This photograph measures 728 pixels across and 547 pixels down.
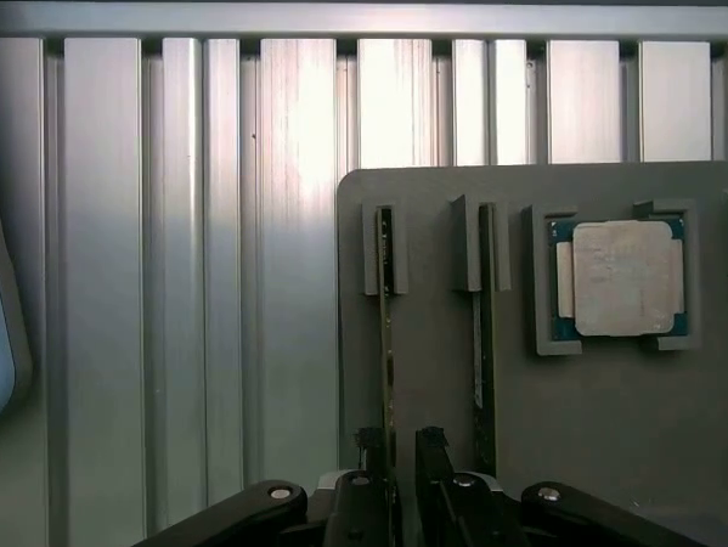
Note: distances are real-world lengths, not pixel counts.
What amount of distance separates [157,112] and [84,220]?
54mm

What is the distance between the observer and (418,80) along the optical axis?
202 mm

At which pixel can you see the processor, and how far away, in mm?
[619, 278], 179 mm

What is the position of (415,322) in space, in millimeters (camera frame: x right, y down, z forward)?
(20, 20, 191)

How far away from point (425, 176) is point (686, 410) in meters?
0.143

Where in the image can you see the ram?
(388, 347)

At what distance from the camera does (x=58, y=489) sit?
19.2cm

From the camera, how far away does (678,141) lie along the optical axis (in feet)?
0.662

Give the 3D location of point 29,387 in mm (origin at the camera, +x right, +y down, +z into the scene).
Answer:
(-134, 46, 190)

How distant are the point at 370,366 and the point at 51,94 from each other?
174 millimetres

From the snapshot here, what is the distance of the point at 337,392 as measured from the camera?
7.71 inches

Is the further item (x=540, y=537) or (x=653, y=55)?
(x=653, y=55)

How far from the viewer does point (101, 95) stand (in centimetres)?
19.8

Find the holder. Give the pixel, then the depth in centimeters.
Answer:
(440, 383), 19.0 centimeters

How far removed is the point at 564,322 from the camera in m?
0.181

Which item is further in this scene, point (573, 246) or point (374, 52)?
point (374, 52)

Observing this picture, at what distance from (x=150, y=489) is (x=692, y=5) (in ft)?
1.009

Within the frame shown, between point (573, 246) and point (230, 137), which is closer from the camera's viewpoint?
point (573, 246)

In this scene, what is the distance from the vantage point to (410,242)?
0.629 ft

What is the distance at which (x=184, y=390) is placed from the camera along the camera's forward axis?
0.642 ft
